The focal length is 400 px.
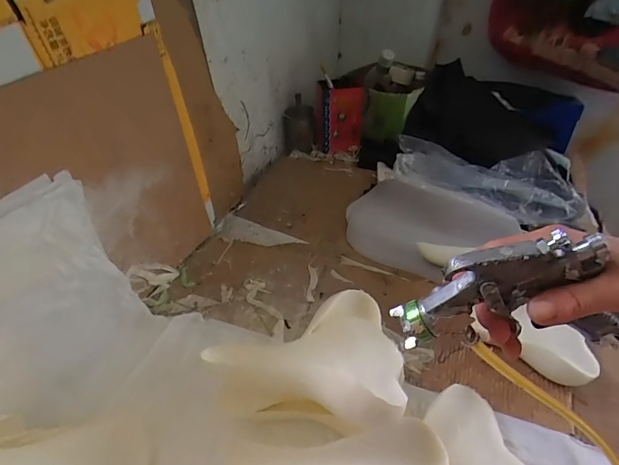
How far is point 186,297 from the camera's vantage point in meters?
0.756

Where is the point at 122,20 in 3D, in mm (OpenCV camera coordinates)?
(-271, -306, 572)

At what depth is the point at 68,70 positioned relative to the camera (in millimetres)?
529

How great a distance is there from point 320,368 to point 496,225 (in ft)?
1.882

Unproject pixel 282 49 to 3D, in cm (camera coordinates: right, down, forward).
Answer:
(-6.8, -46.8, 101.4)

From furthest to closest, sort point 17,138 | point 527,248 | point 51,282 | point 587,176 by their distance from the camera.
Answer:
point 587,176
point 51,282
point 17,138
point 527,248

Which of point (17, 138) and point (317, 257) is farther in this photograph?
point (317, 257)

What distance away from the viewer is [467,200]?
2.862ft

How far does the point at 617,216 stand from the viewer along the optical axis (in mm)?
1480

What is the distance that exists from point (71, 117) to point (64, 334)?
325 millimetres

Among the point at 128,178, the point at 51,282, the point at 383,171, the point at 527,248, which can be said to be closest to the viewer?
the point at 527,248

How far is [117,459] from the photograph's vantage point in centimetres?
50.3

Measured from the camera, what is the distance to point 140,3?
0.578 meters

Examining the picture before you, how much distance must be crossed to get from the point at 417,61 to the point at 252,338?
1.335m

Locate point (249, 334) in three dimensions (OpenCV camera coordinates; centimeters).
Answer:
(-10.5, 17.8, 68.8)

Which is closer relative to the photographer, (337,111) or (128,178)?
(128,178)

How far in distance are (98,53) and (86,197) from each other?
0.206 metres

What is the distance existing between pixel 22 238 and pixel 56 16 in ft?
0.943

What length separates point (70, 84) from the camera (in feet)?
1.762

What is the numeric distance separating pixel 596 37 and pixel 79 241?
1.343 m

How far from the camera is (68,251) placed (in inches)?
22.77

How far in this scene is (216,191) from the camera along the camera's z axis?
34.33 inches
